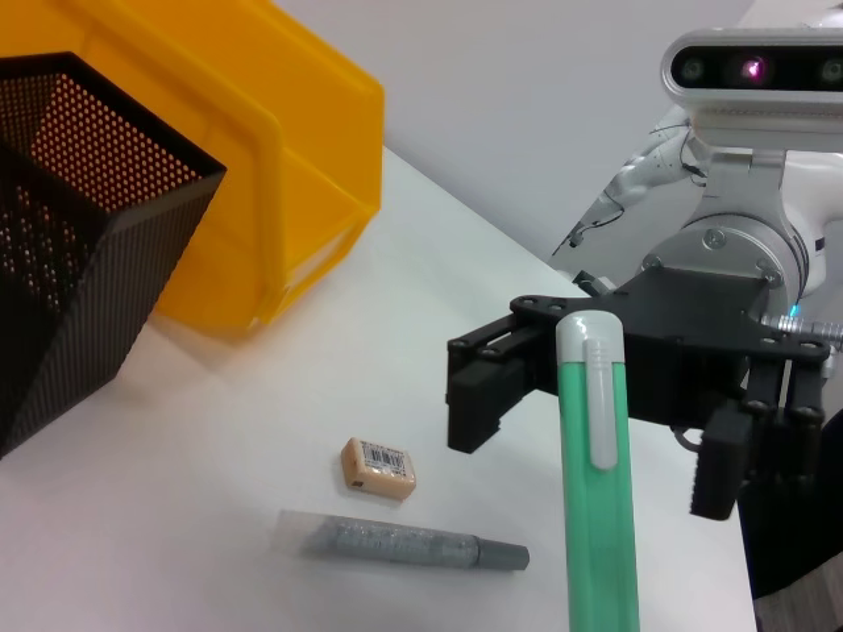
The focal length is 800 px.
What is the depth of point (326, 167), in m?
0.46
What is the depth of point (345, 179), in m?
0.46
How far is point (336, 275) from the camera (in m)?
0.51
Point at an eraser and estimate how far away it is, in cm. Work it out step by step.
Pixel: (378, 466)
Endpoints: (340, 460), (415, 480)
Apparent size = √((415 − 340)² + (480 − 460)²) = 78 px
Real size ≈ 3.6 cm
Depth = focal length × real size ÷ apparent size = 800 × 3.6 ÷ 78 = 36.9 cm
